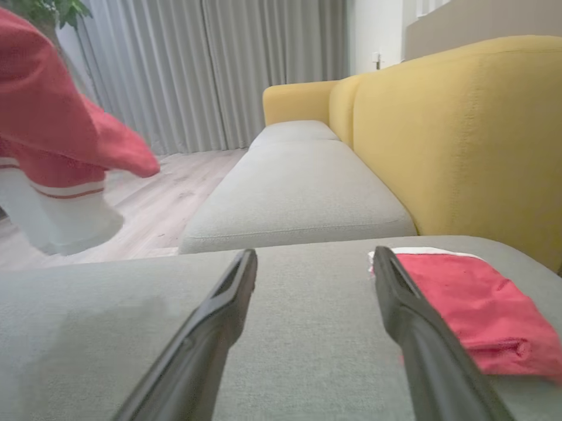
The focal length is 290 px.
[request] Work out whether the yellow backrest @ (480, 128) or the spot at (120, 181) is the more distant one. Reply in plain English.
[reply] It's the spot at (120, 181).
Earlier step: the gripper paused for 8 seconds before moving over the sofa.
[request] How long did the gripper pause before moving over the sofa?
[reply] It paused for 8 seconds.
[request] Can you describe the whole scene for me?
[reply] The camera looks along a long sofa with grey seats and a yellow back, with two dark gripper fingers in the foreground. A folded red cloth with a white edge lies on the seat at the right, and another red and white cloth item is at the upper left. Behind the sofa there are a pale floor, long curtains and some green leaves.
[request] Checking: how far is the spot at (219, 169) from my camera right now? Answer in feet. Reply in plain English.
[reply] Roughly 9.2 feet from the viewpoint.
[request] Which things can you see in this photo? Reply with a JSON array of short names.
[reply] ["sofa", "curtains", "folded cloth", "hanging cloth", "plant leaves", "floor", "wall", "gripper fingers"]
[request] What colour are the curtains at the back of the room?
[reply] The curtains are grey.
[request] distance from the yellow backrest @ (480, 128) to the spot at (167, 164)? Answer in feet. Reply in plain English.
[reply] Approximately 10.5 feet.
